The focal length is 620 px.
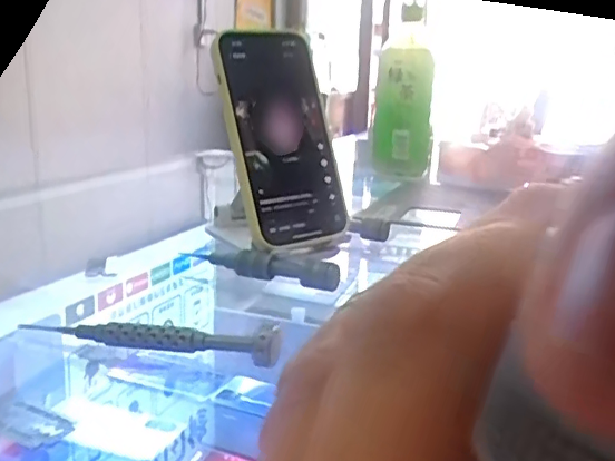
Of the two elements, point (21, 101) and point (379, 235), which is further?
point (21, 101)

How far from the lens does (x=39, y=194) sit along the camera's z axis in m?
1.799

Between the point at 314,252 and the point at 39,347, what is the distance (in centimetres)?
156.1

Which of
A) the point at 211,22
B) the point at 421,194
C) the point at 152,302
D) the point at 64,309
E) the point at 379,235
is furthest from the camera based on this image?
the point at 211,22

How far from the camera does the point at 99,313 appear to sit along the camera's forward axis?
218.0cm

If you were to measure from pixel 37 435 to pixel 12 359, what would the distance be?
0.855 feet

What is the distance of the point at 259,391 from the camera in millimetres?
799

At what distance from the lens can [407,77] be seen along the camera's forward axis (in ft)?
2.394

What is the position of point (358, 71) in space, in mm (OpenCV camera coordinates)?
(229, -717, 2790)

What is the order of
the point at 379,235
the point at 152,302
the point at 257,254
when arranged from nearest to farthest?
1. the point at 257,254
2. the point at 379,235
3. the point at 152,302

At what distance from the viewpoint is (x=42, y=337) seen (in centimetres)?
177.1

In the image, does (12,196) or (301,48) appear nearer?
(301,48)

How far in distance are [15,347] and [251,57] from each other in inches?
61.47

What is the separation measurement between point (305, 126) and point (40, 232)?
1568 millimetres

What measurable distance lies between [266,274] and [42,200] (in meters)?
1.587

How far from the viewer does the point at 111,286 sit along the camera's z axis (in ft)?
7.142

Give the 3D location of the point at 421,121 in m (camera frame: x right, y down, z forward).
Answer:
(0.143, -0.136, 0.775)

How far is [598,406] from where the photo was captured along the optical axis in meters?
0.246

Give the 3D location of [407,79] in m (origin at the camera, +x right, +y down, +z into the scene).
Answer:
(0.119, -0.180, 0.734)

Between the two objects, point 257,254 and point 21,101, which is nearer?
point 257,254

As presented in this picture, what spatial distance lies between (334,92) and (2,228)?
160.9 cm

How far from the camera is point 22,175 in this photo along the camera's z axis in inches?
74.00

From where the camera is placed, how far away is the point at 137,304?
232.2 cm
